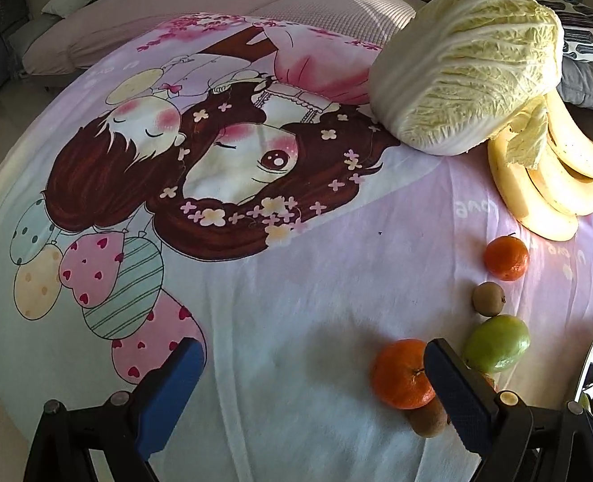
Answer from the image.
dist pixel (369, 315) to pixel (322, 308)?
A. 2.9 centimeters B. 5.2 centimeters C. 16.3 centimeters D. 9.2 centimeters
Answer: A.
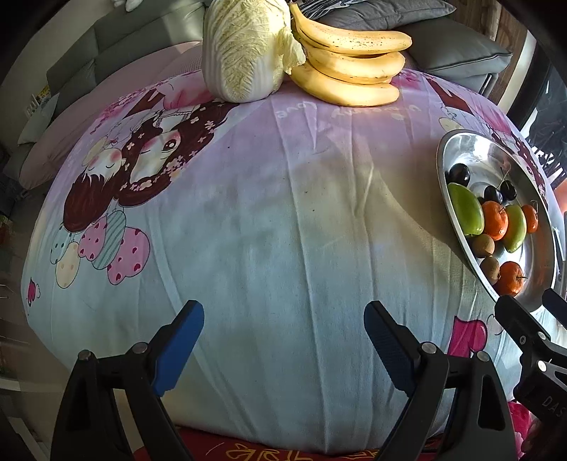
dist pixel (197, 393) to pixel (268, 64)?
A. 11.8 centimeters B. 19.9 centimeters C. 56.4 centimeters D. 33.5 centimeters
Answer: D.
